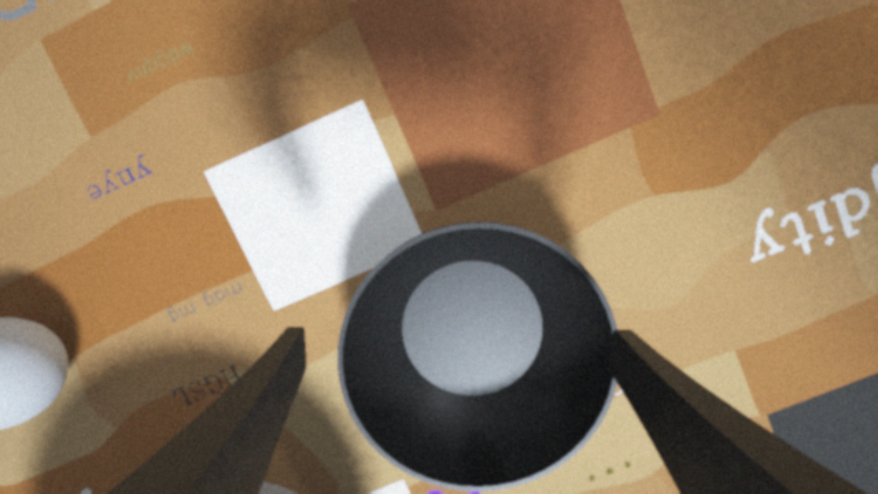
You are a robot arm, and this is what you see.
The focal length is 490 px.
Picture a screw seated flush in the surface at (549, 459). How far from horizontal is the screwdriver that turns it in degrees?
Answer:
7°.
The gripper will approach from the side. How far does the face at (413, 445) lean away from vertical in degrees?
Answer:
18°.
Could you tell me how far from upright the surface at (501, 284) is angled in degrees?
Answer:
90°.
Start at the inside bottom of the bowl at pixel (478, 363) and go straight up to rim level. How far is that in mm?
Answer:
34mm.
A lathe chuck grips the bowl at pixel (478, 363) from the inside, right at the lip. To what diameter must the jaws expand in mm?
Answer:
89mm.
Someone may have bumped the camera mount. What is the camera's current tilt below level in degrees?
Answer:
81°.
